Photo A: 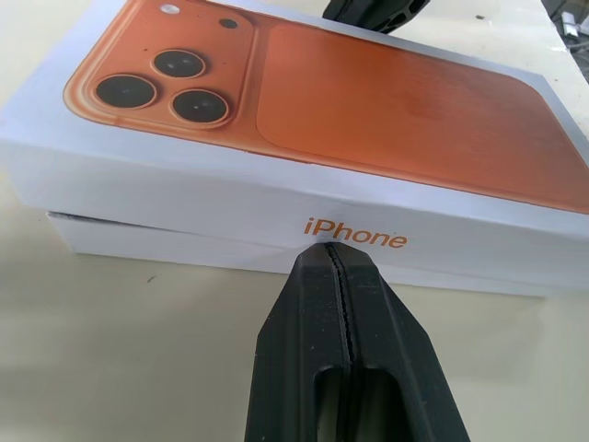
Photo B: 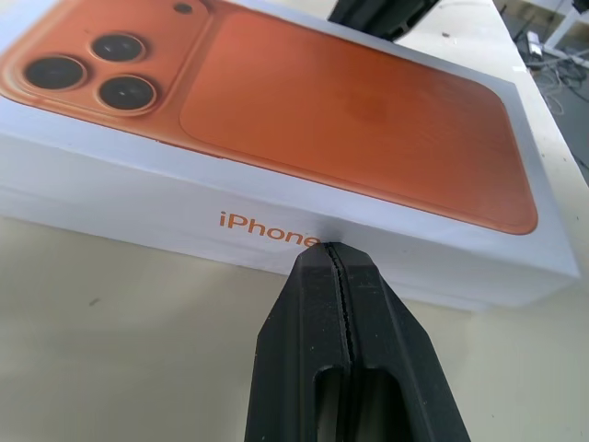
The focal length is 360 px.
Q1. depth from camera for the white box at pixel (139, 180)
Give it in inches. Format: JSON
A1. {"value_in": 3.3}

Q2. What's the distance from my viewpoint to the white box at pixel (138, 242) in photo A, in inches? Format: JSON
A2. {"value_in": 3.9}

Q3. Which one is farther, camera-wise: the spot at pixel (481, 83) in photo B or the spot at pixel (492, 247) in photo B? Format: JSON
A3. {"value": "spot at pixel (481, 83) in photo B"}

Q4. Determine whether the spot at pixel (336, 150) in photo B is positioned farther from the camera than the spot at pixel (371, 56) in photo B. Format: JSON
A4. {"value": false}

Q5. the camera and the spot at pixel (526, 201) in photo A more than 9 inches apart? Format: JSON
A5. {"value": false}

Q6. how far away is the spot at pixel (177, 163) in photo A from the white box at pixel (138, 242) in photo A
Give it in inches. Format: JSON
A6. {"value_in": 1.3}

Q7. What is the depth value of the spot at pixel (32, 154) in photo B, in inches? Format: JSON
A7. {"value_in": 3.2}

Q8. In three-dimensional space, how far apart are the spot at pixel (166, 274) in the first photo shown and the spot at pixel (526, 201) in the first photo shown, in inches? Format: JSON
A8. {"value_in": 4.1}

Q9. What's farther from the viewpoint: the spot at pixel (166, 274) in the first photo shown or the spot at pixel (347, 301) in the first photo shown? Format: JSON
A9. {"value": "spot at pixel (166, 274) in the first photo shown"}

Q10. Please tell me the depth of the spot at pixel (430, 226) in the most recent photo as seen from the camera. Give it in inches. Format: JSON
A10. {"value_in": 3.6}

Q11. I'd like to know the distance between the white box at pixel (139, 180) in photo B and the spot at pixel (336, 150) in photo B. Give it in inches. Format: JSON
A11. {"value_in": 2.0}

